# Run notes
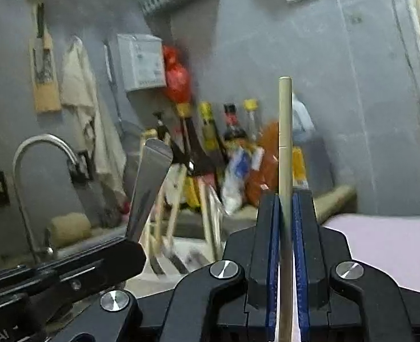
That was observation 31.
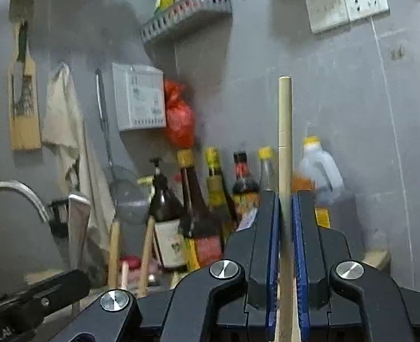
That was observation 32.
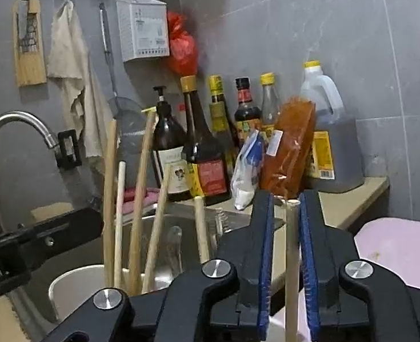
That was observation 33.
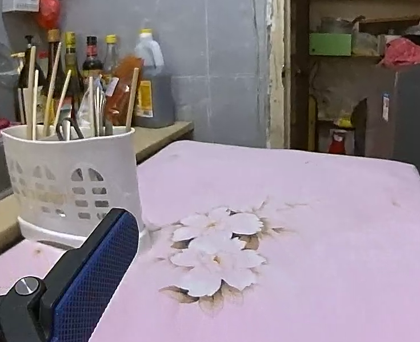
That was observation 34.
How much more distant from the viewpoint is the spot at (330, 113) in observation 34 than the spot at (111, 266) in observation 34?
around 1.963 m
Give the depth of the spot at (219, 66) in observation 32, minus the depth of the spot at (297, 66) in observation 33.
0.148 m
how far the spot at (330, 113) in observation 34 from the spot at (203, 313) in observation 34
around 1.993 m
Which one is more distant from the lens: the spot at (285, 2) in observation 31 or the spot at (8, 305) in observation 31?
the spot at (285, 2) in observation 31
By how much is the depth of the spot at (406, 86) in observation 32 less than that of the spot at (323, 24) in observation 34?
1.281 m
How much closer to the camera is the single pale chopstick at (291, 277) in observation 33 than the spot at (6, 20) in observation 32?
0.540 m
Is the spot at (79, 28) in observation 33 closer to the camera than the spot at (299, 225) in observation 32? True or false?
false
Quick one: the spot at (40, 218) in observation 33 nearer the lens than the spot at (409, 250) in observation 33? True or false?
false
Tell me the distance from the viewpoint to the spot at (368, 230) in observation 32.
around 0.650 m
